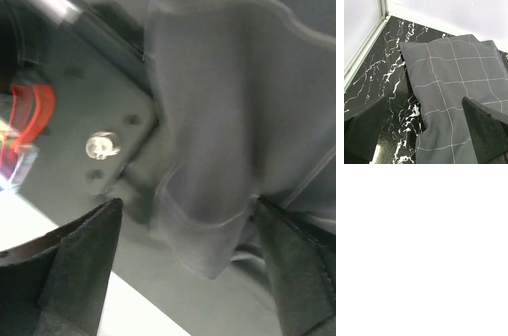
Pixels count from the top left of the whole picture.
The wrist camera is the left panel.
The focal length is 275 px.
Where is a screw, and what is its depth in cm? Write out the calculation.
Position in the image: (101, 146)
Edges: (103, 131), (103, 159)
Size in the image = 159 − 131 = 28 px
Actual size ≈ 1.5 cm
Distance from the camera = focal length × actual size / size in the image = 275 × 1.5 / 28 = 14.7 cm
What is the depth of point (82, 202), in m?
0.165
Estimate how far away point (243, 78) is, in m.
0.131
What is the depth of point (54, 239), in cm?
8.6
